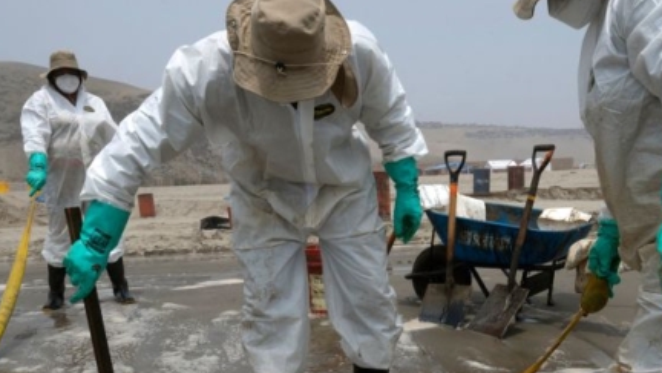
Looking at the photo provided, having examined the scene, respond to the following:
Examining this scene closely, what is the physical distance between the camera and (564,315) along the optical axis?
5.33 meters

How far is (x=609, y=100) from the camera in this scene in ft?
6.66

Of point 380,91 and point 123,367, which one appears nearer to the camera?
point 380,91

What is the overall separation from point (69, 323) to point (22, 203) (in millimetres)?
12611

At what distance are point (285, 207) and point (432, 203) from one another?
3.87m

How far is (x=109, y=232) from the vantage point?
8.81ft

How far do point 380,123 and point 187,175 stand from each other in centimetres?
2879

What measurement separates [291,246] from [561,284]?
169 inches

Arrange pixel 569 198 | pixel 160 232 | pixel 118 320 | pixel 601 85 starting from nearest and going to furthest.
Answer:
pixel 601 85 → pixel 118 320 → pixel 160 232 → pixel 569 198

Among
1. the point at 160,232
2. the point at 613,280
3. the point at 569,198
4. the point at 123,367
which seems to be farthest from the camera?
the point at 569,198

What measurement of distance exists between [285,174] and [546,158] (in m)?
2.75

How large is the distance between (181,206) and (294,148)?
1415 centimetres

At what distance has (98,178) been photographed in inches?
105

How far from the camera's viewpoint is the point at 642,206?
2056 mm

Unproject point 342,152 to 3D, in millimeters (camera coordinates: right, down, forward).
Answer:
(46, -128, 2874)

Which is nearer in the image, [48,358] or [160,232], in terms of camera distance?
[48,358]

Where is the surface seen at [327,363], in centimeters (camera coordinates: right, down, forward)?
(-2, 102, 427)

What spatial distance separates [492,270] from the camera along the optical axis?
732cm

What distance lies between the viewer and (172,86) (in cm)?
266

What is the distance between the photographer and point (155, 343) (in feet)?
16.0

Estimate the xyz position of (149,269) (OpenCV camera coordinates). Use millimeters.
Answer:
(-2044, 941, 8496)

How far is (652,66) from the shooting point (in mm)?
1860

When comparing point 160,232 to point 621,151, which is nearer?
point 621,151
